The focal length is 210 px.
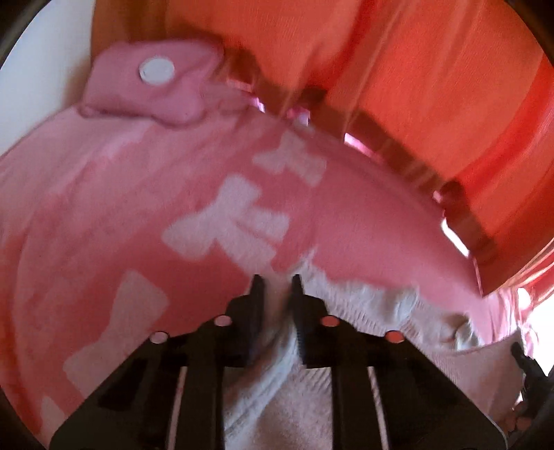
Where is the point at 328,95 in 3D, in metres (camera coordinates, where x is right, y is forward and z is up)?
(0.083, 0.288, 0.212)

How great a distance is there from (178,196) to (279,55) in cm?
23.9

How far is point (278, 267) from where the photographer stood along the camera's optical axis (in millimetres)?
187

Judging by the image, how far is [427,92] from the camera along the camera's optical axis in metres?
0.220

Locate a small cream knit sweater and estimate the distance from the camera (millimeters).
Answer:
(364, 311), 167 millimeters

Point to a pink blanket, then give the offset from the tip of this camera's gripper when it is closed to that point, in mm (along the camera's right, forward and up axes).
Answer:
(103, 207), offset (-160, 19, 54)

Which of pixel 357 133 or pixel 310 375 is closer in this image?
pixel 310 375

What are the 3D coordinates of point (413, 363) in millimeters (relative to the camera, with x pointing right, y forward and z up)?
(50, 54, -49)

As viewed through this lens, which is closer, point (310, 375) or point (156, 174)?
point (310, 375)

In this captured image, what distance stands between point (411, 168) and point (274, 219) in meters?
0.309

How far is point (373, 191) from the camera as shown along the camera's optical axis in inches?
12.15

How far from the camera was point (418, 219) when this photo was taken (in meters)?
0.316

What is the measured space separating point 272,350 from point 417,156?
387 millimetres

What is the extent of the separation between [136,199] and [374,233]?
10.82 inches

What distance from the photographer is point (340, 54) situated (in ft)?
0.770

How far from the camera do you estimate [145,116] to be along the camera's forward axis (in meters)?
0.225

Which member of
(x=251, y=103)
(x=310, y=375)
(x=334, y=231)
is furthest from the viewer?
(x=251, y=103)

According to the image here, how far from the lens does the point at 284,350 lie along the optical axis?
0.365 ft

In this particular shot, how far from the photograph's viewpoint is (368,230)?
0.257 meters
